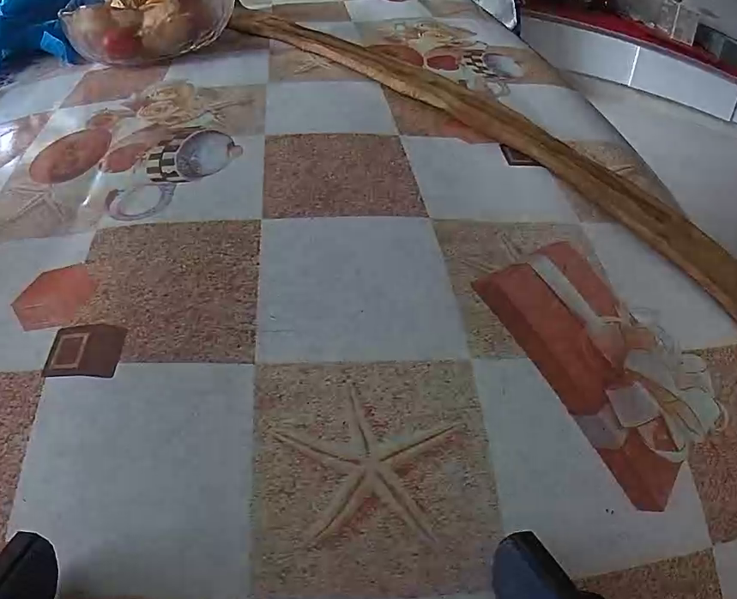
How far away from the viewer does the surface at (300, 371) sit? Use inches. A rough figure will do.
The camera is 6 in from the surface at (300, 371).

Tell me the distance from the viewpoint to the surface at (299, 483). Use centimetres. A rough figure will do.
The camera is 12 cm from the surface at (299, 483).

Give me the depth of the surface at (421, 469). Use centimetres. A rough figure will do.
About 13 cm from the camera.

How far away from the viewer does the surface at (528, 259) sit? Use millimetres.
187 mm or so.

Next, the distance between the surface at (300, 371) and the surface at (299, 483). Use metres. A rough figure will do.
That's roughly 0.03 m.

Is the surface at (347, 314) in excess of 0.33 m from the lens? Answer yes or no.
No.

